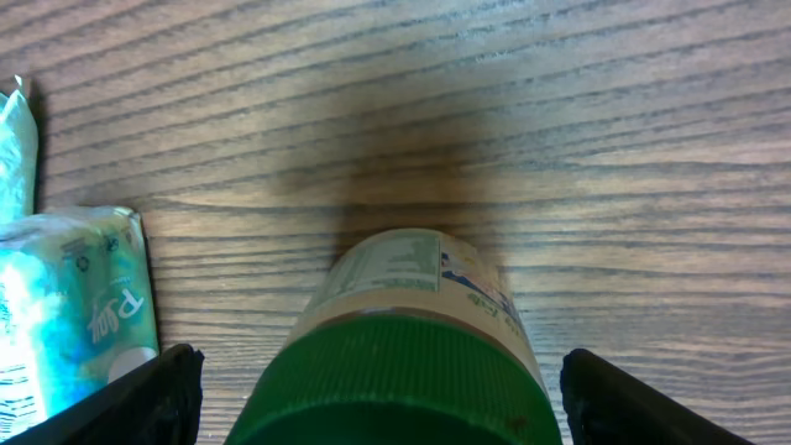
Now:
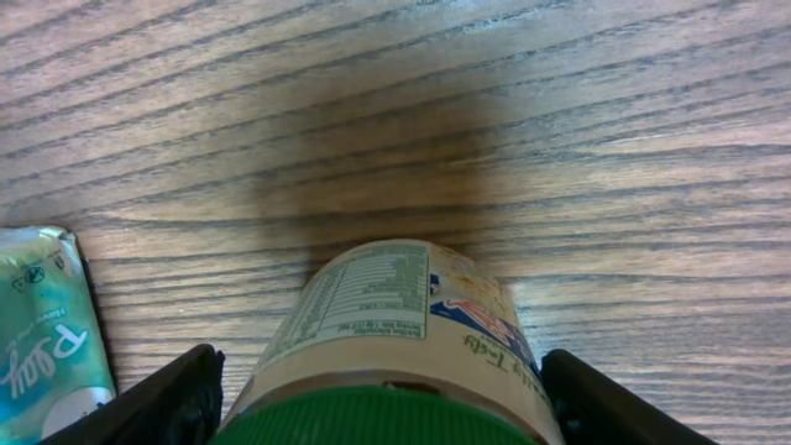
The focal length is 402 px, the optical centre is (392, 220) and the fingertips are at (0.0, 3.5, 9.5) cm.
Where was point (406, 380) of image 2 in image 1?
[425, 313]
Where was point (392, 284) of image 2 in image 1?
[411, 257]
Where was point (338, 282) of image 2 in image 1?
[366, 256]
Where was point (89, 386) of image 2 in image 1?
[142, 345]
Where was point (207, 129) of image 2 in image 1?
[260, 130]
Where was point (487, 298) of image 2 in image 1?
[487, 275]
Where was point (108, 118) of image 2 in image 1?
[179, 118]
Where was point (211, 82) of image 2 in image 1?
[268, 92]
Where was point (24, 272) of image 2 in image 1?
[105, 241]
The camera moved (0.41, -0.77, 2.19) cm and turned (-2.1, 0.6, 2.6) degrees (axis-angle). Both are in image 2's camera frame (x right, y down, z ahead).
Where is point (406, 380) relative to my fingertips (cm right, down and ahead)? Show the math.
Same point in image 1: (425, 313)
Lens distortion: small
Corrected for the turn = (425, 313) rotated by (2.1, -0.6, -2.6) degrees = (424, 296)
Parallax in y = 296 - 380 = -84 px
Pixels from centre = 296 - 220 = 76 px
Depth = (focal length * move down - pixels from centre * move ahead) / parallax = (402 * (-0.77) - 76 * 2.19) / (-84) = (-309.54 - 166.44) / (-84) = -475.98 / (-84) = 5.7 cm
Right of the camera = (x - centre x) * depth / focal length = (406 - 392) * 5.7 / 402 = 0.2 cm
Down from the camera = (y - centre y) * depth / focal length = (380 - 220) * 5.7 / 402 = 2.3 cm
From the fingertips = (right, down, depth) - fingertips = (0.2, 2.3, 5.7) - (0.0, 3.5, 9.5) = (0.2, -1.2, -3.8) cm
Between the fingers? no
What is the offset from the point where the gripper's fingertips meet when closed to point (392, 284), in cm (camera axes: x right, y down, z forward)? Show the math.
Same point in image 1: (411, 257)
Lens distortion: small
Corrected for the turn = (411, 257) rotated by (2.1, -0.6, -2.6) degrees = (408, 241)
Parallax in y = 241 - 284 = -43 px
Pixels from centre = 241 - 220 = 21 px
Depth = (focal length * move down - pixels from centre * move ahead) / parallax = (402 * (-0.77) - 21 * 2.19) / (-43) = (-309.54 - 45.99) / (-43) = -355.53 / (-43) = 8.3 cm
Right of the camera = (x - centre x) * depth / focal length = (392 - 392) * 8.3 / 402 = 0.0 cm
Down from the camera = (y - centre y) * depth / focal length = (284 - 220) * 8.3 / 402 = 1.3 cm
From the fingertips = (right, down, depth) - fingertips = (0.0, 1.3, 8.3) - (0.0, 3.5, 9.5) = (0.0, -2.2, -1.2) cm
Between the fingers? no
